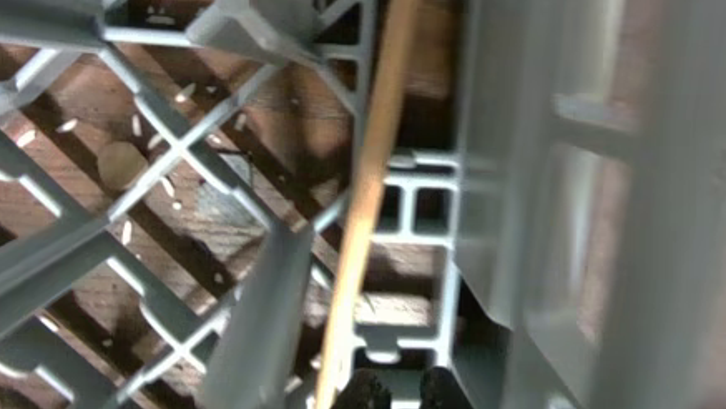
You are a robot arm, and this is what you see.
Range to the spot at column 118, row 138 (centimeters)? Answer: Roughly 15.2 centimeters.
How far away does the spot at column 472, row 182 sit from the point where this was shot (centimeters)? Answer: That's 13.4 centimeters.
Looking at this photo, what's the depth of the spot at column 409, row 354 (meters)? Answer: Estimated at 0.160 meters.
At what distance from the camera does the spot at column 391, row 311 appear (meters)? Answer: I'd estimate 0.163 meters.
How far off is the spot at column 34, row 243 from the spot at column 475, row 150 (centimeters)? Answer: It comes to 10.2 centimeters.
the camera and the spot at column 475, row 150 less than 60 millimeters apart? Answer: no
